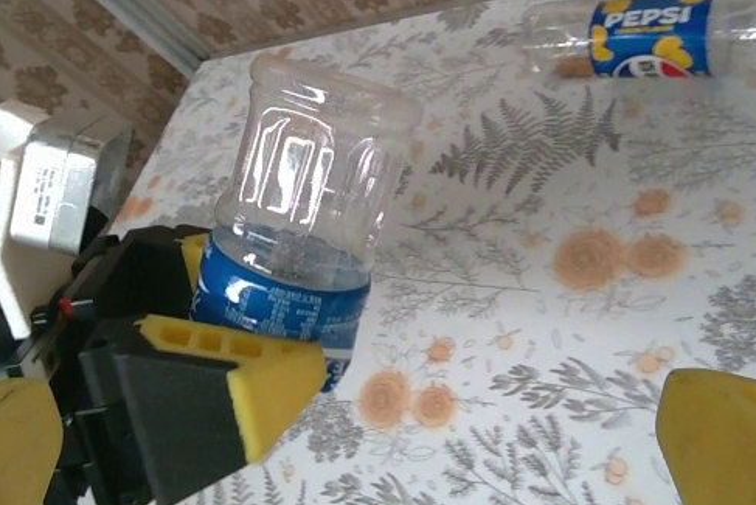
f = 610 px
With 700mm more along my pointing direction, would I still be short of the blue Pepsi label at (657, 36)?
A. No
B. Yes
A
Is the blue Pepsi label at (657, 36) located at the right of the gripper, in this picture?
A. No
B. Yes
B
